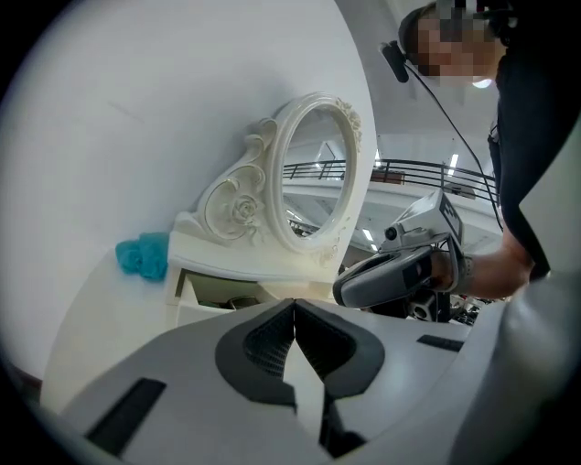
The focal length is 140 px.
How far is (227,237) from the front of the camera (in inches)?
11.92

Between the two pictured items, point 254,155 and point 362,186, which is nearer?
point 254,155

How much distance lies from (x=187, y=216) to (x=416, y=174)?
385.3cm

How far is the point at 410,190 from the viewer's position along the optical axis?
2113 mm

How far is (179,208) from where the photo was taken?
0.806ft

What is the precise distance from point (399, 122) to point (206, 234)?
4637mm

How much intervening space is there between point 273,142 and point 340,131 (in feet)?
1.591

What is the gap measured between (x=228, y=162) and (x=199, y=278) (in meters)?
0.261

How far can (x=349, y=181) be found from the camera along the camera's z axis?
0.678 m

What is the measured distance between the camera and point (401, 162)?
256.5 cm

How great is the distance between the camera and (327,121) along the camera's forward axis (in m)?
0.481

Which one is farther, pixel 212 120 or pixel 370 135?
pixel 370 135

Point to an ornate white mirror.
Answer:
[318, 173]

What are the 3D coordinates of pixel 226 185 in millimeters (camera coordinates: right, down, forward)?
(-135, -99, 269)

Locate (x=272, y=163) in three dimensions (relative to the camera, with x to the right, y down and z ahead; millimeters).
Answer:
(-46, -172, 321)

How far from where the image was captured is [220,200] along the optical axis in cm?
26.9

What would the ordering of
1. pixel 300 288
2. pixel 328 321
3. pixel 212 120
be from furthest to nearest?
pixel 300 288 → pixel 212 120 → pixel 328 321

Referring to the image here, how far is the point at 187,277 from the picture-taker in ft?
0.555
